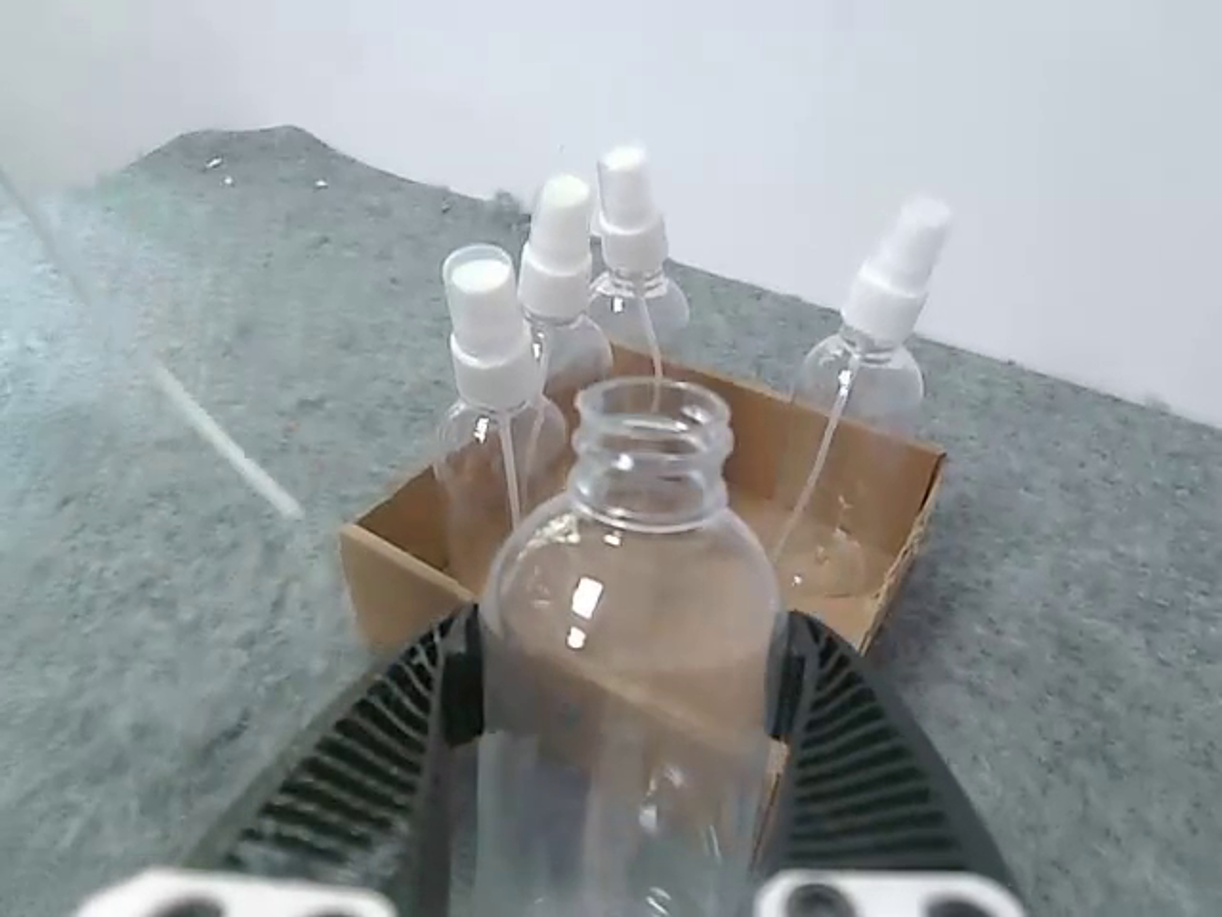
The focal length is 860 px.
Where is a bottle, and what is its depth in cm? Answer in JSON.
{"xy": [631, 612], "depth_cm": 11.3}
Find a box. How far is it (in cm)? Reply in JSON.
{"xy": [392, 553], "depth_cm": 26.6}
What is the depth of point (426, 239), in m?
0.55
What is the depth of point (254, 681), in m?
0.29
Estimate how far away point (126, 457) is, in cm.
37.5
